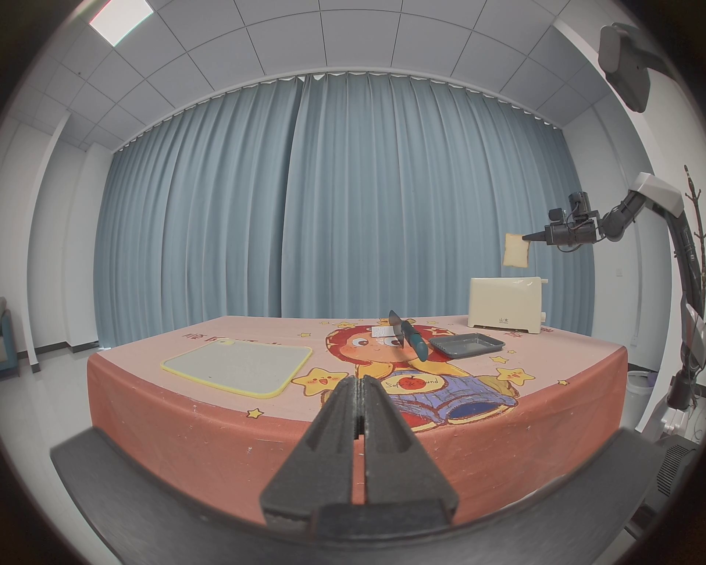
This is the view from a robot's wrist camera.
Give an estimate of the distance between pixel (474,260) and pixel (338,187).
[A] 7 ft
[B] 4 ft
B
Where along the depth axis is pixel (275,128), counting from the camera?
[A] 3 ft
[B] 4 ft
B
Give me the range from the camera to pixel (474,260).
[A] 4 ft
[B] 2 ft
A
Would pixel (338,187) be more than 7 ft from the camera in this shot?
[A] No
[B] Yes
A
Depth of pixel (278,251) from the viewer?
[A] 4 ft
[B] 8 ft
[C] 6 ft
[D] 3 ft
A
